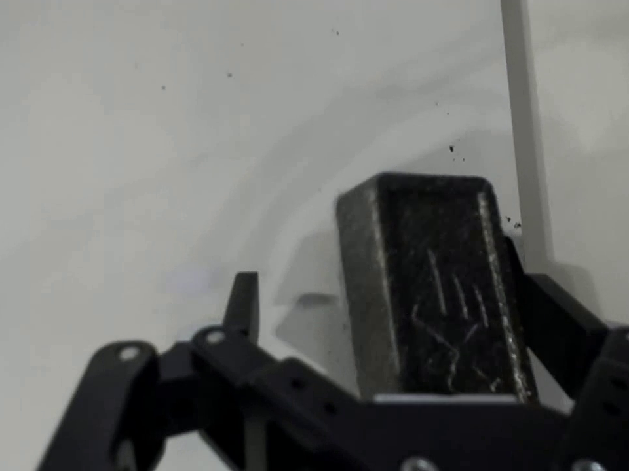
Please determine how far apart the surface at <435, 88> and the surface at <112, 243> are. I need it in m. A rough figure will do. Answer: 0.16 m
At what distance from the camera does the surface at <435, 88> appear? I need it in m. A rough figure will do. Answer: 0.23 m
I want to know how far the surface at <470, 353> is from the surface at <251, 70>. I need it in m. A rough figure will do. Answer: 0.13 m
